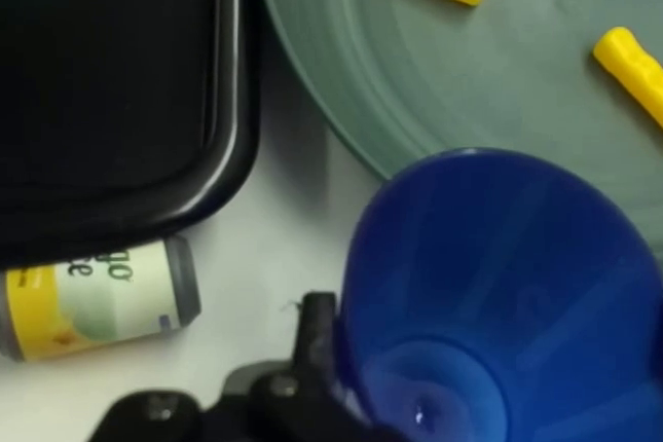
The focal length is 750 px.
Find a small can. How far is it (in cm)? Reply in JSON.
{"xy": [96, 301], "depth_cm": 20.3}
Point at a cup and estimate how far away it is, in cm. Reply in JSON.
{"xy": [517, 271], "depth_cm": 18.4}
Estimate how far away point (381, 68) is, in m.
0.265
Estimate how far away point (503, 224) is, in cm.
17.8
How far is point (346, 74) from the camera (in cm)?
25.6
